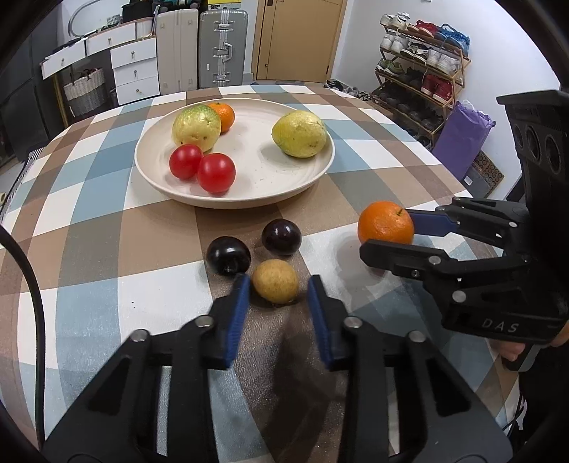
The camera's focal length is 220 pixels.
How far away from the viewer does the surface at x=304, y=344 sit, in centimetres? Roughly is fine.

10 centimetres

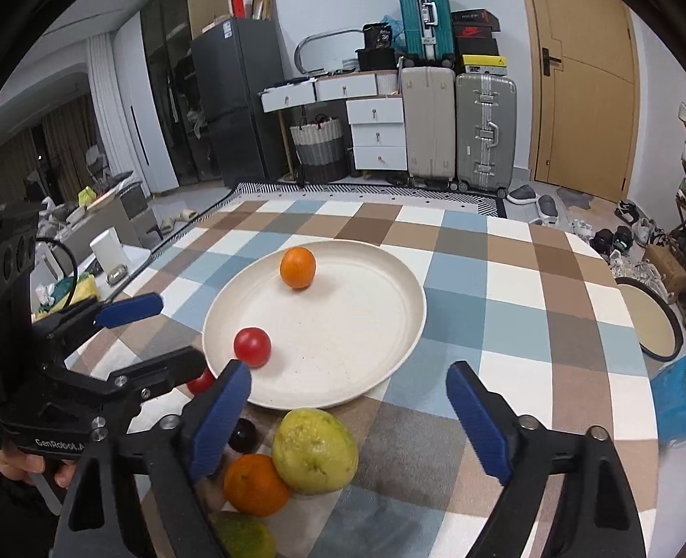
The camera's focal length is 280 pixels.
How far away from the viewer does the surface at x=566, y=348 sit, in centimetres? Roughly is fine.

16 centimetres

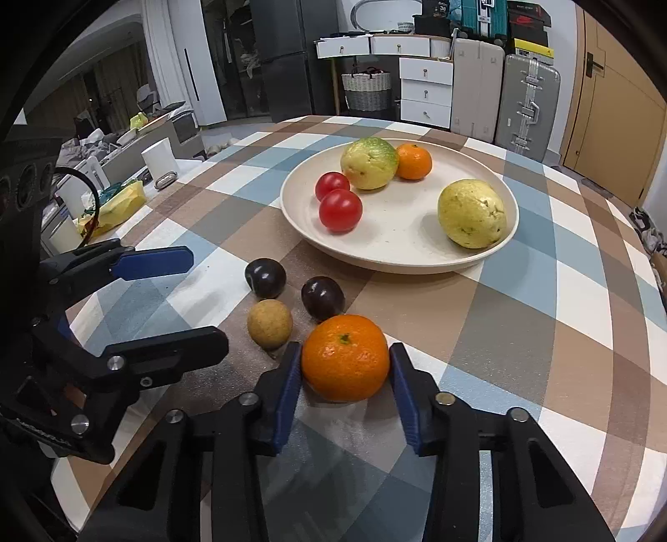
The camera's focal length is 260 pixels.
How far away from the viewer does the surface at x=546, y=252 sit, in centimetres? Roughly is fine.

15 centimetres

